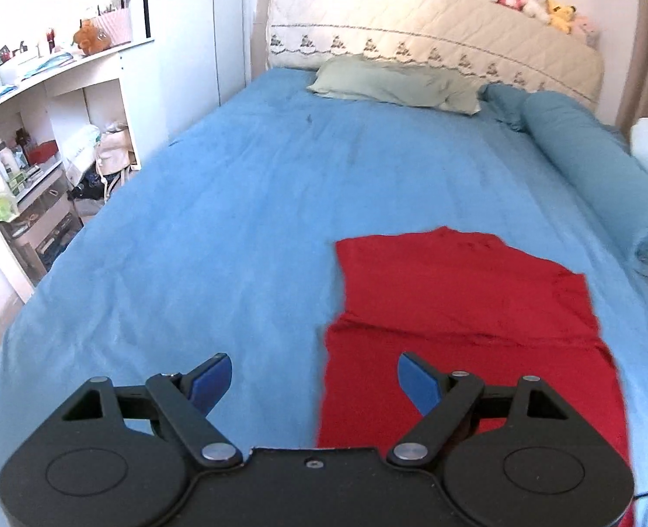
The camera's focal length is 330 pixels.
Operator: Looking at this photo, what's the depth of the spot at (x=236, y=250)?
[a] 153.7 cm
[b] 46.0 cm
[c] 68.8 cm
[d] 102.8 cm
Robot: [b] 46.0 cm
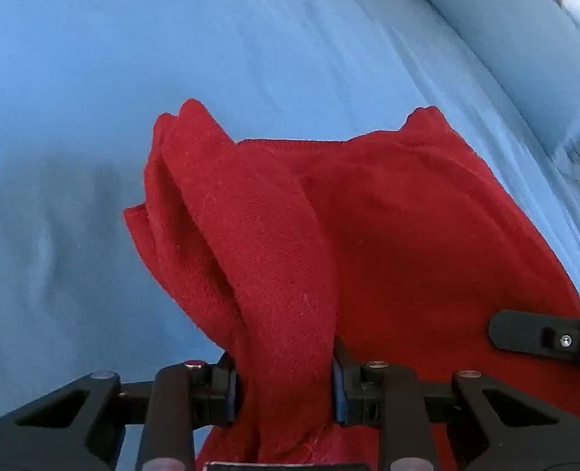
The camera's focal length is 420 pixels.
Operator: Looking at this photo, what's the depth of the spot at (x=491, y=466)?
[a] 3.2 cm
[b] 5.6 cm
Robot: [b] 5.6 cm
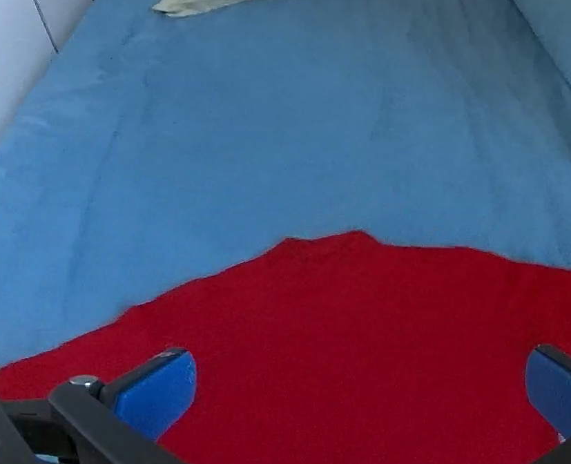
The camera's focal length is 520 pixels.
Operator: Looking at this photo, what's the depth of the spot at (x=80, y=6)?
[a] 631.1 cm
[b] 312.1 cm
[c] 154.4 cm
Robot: [c] 154.4 cm
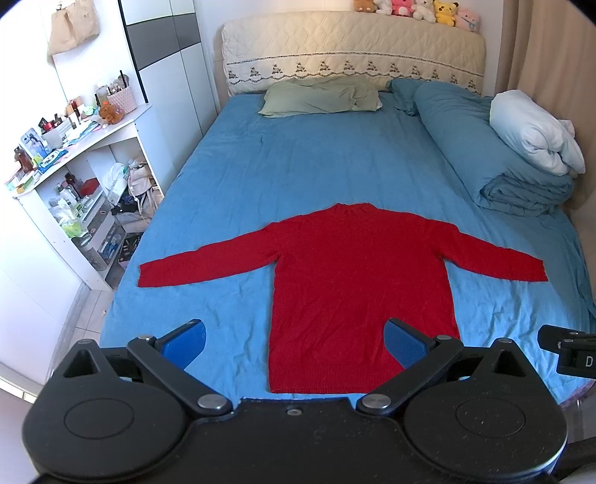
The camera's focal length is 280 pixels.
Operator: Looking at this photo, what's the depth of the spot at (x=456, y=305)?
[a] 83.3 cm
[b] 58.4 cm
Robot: [b] 58.4 cm
